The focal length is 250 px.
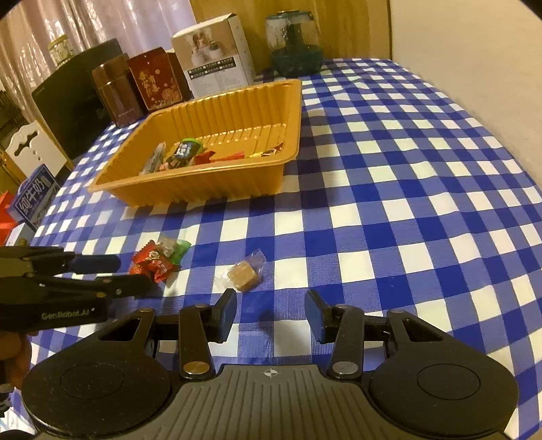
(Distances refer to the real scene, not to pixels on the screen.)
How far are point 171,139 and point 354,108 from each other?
32.1 centimetres

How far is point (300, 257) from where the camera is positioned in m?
0.218

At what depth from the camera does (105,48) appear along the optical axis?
1.996 feet

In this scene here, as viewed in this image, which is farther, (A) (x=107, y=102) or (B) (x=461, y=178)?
(A) (x=107, y=102)

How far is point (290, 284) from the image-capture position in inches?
8.00

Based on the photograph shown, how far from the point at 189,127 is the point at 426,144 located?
0.372m

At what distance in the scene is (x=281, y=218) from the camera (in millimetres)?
251

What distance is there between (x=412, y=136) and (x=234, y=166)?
256 mm

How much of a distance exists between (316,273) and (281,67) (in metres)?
0.508

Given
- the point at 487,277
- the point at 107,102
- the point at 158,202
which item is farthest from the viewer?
the point at 107,102

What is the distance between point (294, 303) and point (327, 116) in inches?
11.89

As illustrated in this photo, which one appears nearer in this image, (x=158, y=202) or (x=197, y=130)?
(x=158, y=202)

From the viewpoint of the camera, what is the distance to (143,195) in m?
0.288

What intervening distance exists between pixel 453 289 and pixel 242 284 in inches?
7.00

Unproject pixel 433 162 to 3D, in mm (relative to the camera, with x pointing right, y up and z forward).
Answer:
(202, 89, 258)

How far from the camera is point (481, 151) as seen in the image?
0.834ft

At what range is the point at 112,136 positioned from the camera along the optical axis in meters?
0.539

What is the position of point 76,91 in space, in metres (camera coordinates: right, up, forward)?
(-0.687, 0.507, 0.587)

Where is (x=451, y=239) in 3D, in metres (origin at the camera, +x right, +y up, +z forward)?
(0.168, -0.005, 0.193)

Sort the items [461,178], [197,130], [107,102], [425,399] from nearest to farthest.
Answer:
[425,399], [461,178], [197,130], [107,102]

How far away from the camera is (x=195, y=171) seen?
8.73 inches

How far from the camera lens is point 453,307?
0.514 feet

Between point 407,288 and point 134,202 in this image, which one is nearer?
point 407,288
